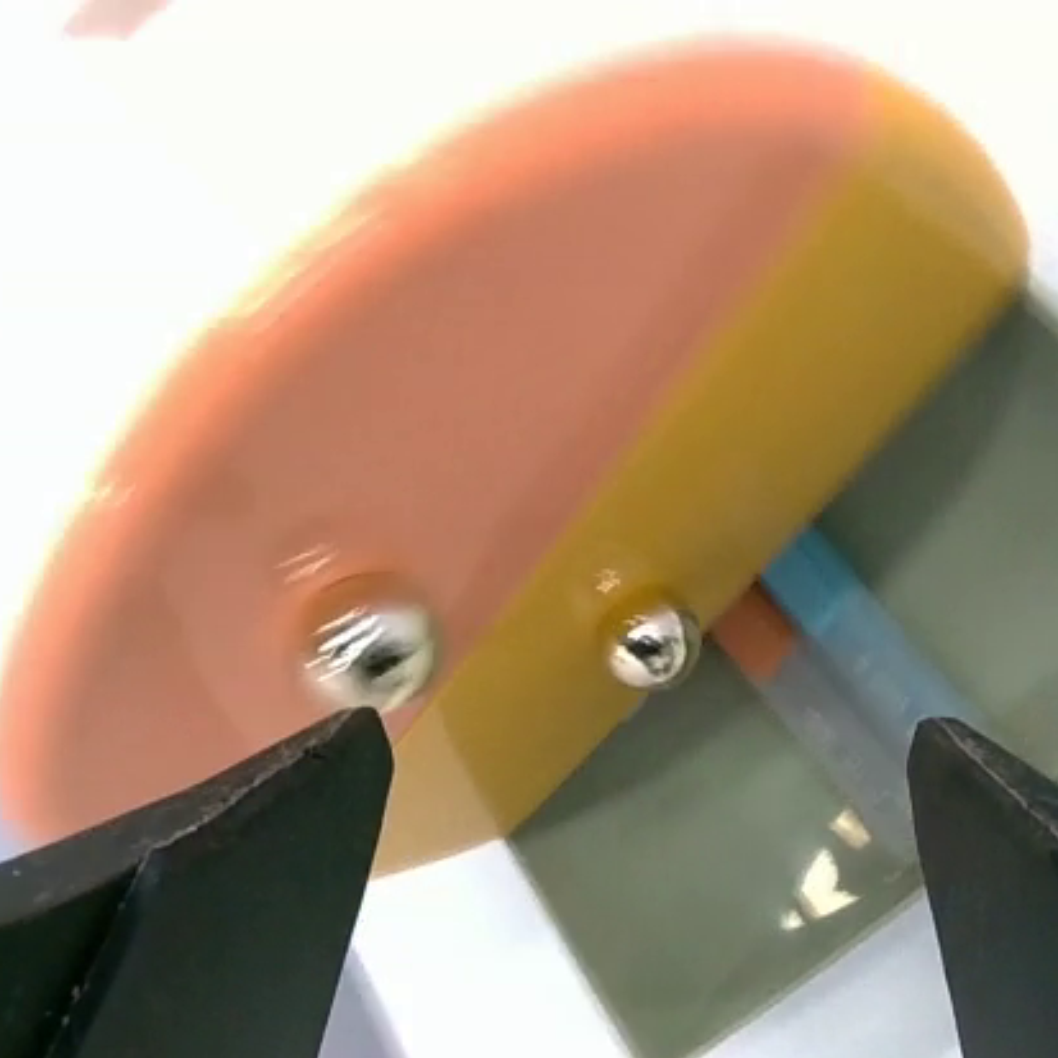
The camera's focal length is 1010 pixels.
1. Looking at the picture, what's the actual width of the shiny round knob at column 657, row 639 in m? Leave out the unit.
0.020
